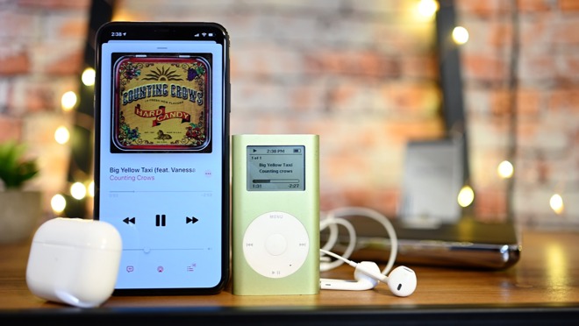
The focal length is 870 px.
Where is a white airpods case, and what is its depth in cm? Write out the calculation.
Position in the image: (74, 261)
Edge pixels: (26, 276), (121, 247)
Size in pixels = √((121 − 26)² + (276 − 247)²) = 99 px
True size ≈ 5.2 cm
Depth = focal length × true size ÷ size in pixels = 870 × 5.2 ÷ 99 = 45.7 cm
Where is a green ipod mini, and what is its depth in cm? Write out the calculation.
Position in the image: (275, 214)
Edge pixels: (275, 135), (275, 294)
Size in pixels = 294 − 135 = 159 px
True size ≈ 9.2 cm
Depth = focal length × true size ÷ size in pixels = 870 × 9.2 ÷ 159 = 50.3 cm
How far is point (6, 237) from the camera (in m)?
0.720
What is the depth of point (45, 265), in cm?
46.6
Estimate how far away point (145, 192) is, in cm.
50.7
